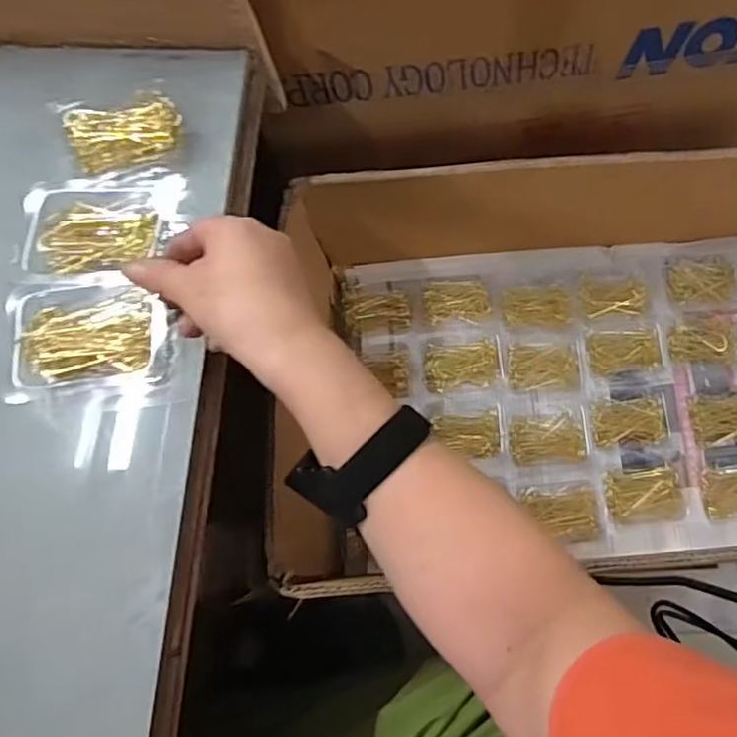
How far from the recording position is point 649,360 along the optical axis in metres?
0.595

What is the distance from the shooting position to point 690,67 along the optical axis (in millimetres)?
547

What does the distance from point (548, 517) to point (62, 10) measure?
0.574m

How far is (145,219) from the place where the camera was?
1.439 feet

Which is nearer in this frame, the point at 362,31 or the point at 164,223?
the point at 164,223

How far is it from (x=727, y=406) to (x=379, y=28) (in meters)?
0.468

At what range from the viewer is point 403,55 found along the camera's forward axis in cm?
53.7

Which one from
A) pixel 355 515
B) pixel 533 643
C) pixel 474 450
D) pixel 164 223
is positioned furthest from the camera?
pixel 474 450

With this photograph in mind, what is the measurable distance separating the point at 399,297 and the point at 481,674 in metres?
0.423

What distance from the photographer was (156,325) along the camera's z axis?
1.332ft

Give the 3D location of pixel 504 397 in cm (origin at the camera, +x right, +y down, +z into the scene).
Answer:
(14.8, 3.1, 62.4)

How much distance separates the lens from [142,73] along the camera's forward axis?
0.487 m

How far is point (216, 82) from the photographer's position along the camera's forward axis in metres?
0.478

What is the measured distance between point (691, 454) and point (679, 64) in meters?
0.382

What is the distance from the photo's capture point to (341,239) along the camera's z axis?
0.638 meters

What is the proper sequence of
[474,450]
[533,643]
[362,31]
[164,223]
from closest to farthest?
[533,643] < [164,223] < [362,31] < [474,450]

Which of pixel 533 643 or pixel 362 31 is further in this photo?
pixel 362 31

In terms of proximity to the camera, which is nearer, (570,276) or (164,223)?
(164,223)

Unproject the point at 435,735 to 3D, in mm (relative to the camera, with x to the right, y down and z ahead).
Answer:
(56, 270, 455)

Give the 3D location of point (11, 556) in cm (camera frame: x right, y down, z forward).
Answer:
(-19.5, 10.8, 40.2)

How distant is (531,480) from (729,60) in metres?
0.454

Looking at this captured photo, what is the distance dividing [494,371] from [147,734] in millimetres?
412

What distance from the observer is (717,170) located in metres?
0.500
